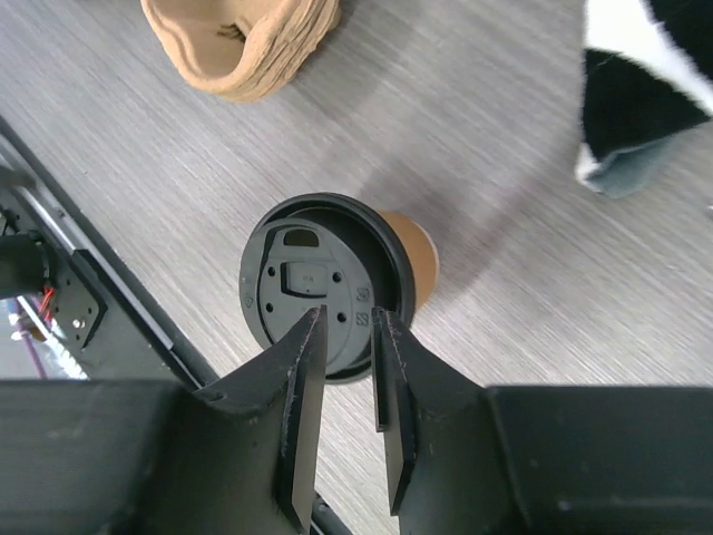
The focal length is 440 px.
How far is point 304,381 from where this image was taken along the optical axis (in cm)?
9.3

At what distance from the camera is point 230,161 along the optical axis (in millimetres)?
329

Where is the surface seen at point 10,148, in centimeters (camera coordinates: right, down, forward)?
(-37.3, -12.7, 46.3)

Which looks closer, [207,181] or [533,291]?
[533,291]

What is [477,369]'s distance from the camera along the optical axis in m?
0.266

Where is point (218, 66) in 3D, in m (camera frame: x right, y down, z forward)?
(-0.080, -0.115, 0.249)

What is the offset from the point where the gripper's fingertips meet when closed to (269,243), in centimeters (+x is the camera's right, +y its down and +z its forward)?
(-3.7, -2.8, 4.5)

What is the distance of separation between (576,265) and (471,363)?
0.275 feet

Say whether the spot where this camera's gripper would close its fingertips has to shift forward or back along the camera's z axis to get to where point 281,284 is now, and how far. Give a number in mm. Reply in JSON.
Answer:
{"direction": "forward", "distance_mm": 45}

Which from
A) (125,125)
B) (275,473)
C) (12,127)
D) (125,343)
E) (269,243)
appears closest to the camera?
(275,473)

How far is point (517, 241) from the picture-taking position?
9.61 inches

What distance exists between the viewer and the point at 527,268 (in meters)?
0.244

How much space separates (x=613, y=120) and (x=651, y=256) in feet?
0.237

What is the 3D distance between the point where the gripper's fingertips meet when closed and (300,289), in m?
0.050

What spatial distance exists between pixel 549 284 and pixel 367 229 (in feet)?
0.385

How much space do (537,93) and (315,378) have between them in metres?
0.196

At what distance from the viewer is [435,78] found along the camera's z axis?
0.824 feet

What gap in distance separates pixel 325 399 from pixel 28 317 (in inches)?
15.64

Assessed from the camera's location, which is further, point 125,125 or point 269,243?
point 125,125

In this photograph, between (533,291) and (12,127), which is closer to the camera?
(533,291)

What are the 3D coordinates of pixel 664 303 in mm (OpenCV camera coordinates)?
(154, 18, 217)

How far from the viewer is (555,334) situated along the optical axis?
9.54 inches

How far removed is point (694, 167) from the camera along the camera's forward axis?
20.3 centimetres

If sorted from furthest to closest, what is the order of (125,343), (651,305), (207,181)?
1. (125,343)
2. (207,181)
3. (651,305)

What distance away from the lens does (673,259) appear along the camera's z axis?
212 millimetres

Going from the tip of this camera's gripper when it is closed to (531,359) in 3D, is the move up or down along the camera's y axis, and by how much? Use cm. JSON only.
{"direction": "down", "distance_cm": 3.5}

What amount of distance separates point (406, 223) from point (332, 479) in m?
0.209
